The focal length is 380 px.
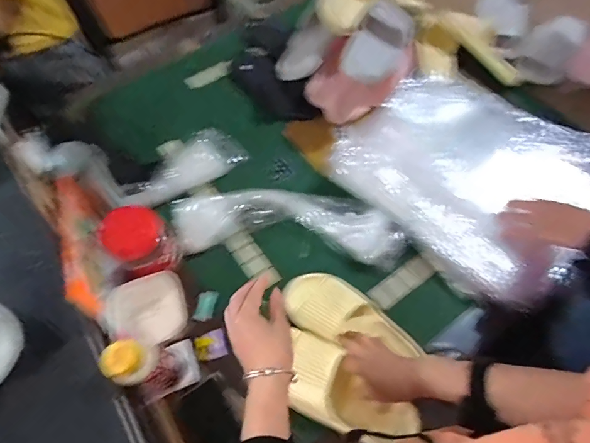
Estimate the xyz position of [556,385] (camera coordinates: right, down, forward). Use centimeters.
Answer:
(25.6, 16.1, 37.9)

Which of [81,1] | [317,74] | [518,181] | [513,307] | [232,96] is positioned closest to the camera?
[513,307]

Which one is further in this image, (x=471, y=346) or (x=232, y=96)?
(x=232, y=96)

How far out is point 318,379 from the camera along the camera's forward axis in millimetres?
554

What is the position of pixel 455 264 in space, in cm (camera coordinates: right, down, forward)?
(27.1, 7.3, 65.1)

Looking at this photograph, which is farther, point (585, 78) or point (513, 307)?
point (585, 78)

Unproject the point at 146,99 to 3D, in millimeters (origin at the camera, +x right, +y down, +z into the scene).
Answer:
(-384, -315, 973)

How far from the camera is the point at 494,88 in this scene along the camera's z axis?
88.7 cm

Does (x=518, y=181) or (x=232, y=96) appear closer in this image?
(x=518, y=181)

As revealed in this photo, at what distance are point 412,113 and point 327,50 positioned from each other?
21.5 centimetres

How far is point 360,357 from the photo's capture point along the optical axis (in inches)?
21.49

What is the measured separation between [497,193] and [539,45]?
448 mm

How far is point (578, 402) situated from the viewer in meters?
0.36

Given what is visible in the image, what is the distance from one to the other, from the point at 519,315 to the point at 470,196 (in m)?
0.22

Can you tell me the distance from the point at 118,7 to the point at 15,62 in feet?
1.89

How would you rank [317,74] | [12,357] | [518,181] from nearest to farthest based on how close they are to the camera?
[12,357] < [518,181] < [317,74]

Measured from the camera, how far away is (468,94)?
829mm

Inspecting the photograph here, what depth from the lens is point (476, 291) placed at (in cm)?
64.7

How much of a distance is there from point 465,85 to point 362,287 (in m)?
0.51

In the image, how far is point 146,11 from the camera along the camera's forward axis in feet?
4.23

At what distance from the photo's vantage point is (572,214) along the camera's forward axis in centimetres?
61.7

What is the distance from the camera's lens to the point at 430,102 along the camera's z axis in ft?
2.61

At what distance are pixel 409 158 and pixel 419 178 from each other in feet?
0.18
